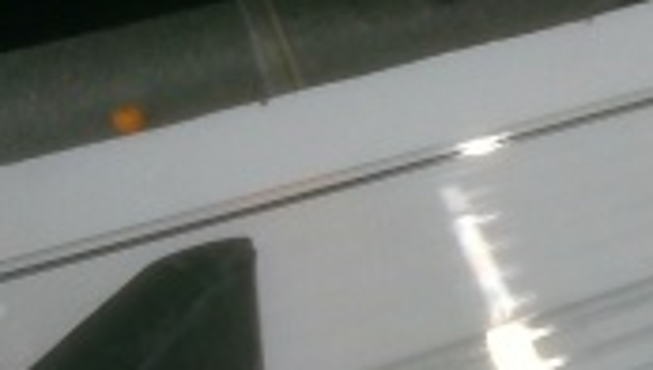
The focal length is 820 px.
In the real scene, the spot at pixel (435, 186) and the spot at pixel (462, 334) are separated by 6.2 centimetres, point to point.
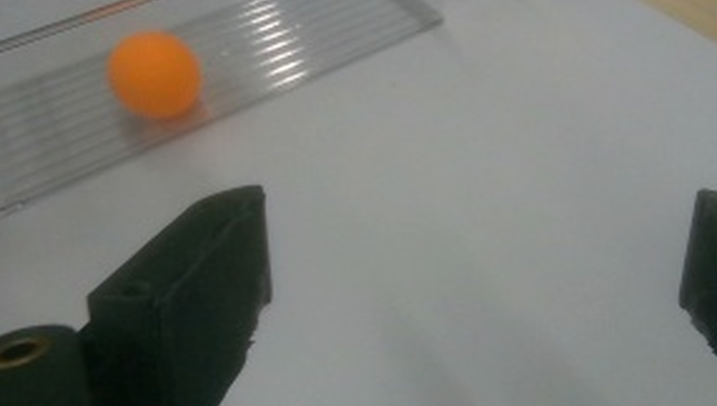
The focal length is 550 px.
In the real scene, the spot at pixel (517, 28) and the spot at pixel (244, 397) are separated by 24.0 centimetres, point to point.
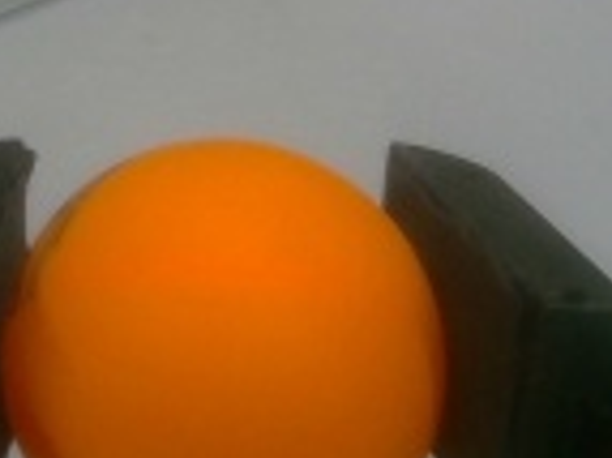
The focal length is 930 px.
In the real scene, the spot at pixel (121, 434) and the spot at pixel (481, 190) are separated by 4.1 centimetres, point to point.
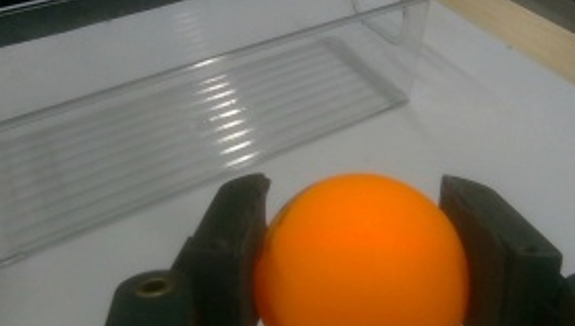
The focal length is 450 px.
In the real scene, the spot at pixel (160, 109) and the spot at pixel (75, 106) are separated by 3.6 centimetres, point to point.
